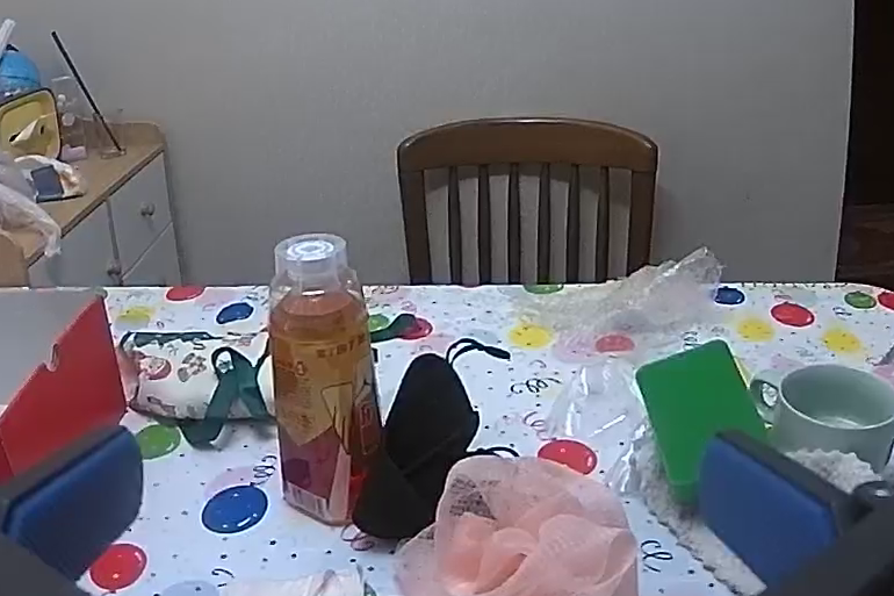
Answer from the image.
Q1. To have a horizontal scan of the image reach the orange drink bottle @ column 322, row 371 before the green block @ column 693, row 409, should it begin at the right or left edge?
A1. left

Q2. If you cut the photo vertically between the green block @ column 693, row 409 and the orange drink bottle @ column 322, row 371, would the orange drink bottle @ column 322, row 371 be on the right-hand piece?
A2. no

